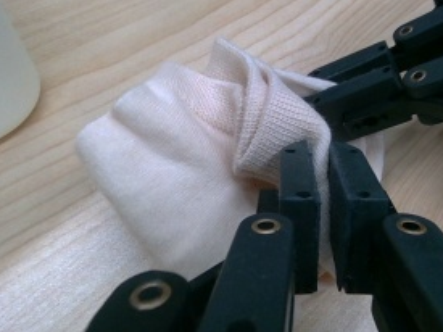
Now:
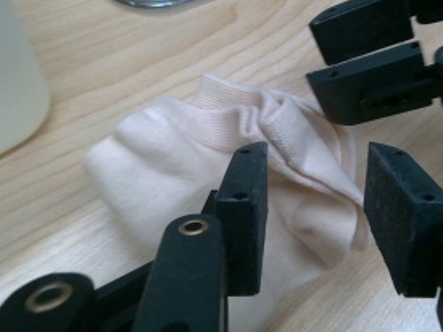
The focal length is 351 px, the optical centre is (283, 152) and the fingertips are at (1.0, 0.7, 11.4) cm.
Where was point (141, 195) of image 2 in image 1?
[143, 182]
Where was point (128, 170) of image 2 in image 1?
[128, 152]
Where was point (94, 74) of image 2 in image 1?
[89, 56]
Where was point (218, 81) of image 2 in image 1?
[232, 48]
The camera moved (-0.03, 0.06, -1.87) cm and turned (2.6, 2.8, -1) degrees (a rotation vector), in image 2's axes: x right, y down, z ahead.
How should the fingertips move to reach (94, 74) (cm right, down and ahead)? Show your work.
Match in image 1: (89, 56)
Lens distortion: small
With the camera's turn undone = (89, 56) rotated by (-2.6, -2.8, 1) degrees = (70, 67)
Disparity in x = 70 - 94 = -24 px
Pixels from centre = 70 - 283 = -213 px
Depth = (focal length · move right - pixels from centre · move ahead) / disparity = (351 · (-0.03) - (-213) · (-1.87)) / (-24) = (-10.53 - 398.31) / (-24) = -408.84 / (-24) = 17.0 cm
Right of the camera = (x - centre x) · depth / focal length = (94 - 283) · 17.0 / 351 = -9.2 cm
Down from the camera = (y - centre y) · depth / focal length = (74 - 152) · 17.0 / 351 = -3.8 cm
Offset = (right, down, depth) - fingertips = (-9.2, -3.8, 17.0) - (1.0, 0.7, 11.4) = (-10.2, -4.5, 5.6) cm
If I closed now, would that point be between the fingertips? no
